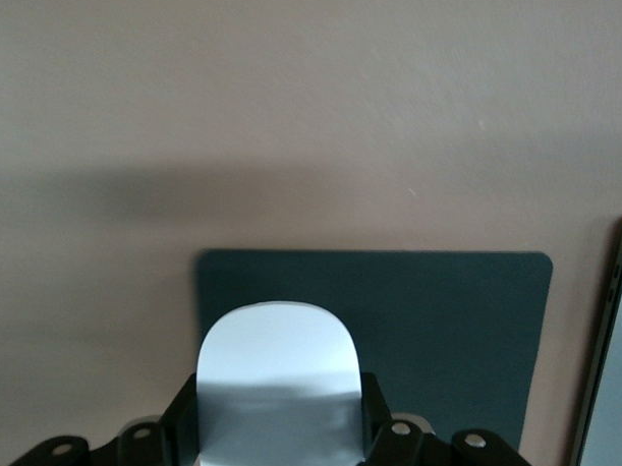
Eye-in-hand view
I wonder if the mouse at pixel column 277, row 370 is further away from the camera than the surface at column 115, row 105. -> no
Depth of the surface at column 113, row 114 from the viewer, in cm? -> 19.8cm
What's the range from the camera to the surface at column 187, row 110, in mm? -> 200mm
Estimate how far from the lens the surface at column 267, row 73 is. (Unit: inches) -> 7.8in
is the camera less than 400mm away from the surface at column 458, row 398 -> yes
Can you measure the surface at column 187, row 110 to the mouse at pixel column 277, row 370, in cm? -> 13.4cm
